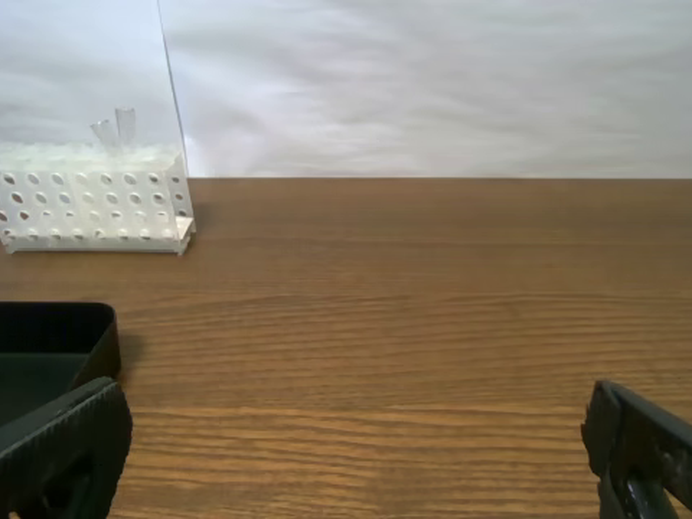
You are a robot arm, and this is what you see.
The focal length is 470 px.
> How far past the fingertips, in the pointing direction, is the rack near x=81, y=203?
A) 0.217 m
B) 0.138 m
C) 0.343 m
C
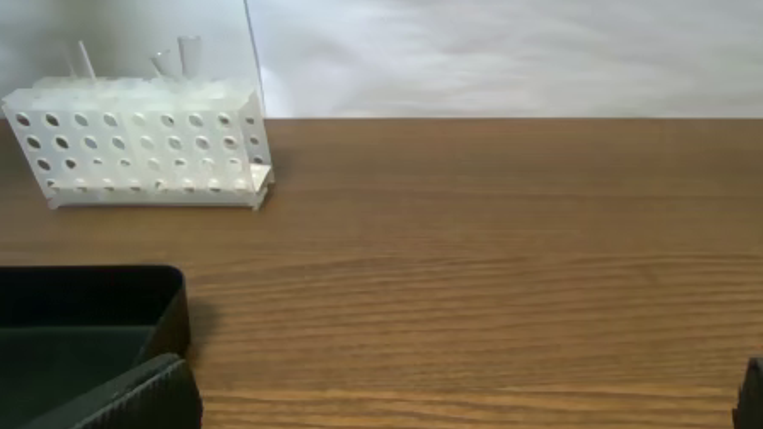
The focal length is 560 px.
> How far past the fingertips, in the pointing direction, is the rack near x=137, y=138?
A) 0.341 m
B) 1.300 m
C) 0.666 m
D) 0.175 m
A
